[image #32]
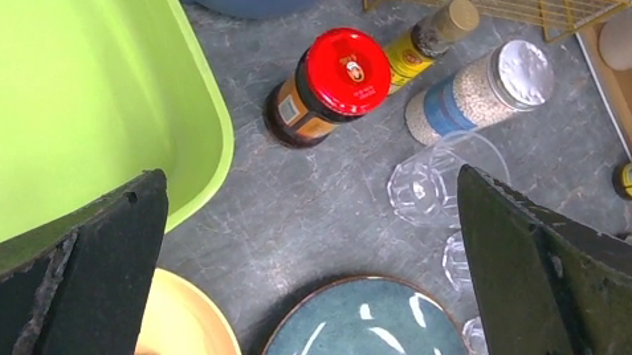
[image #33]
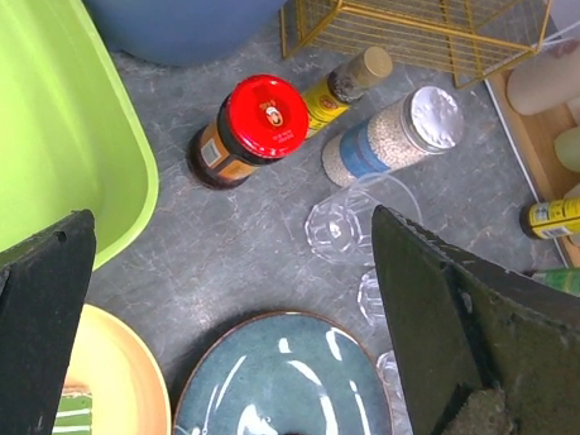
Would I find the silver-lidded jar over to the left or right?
Right.

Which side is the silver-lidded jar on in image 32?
Right.

